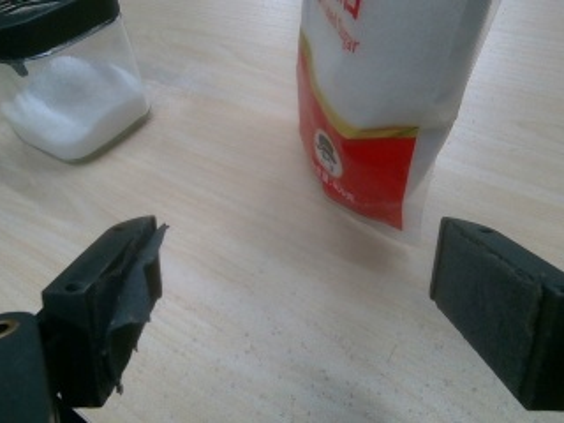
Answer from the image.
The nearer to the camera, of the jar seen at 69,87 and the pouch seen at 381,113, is the pouch.
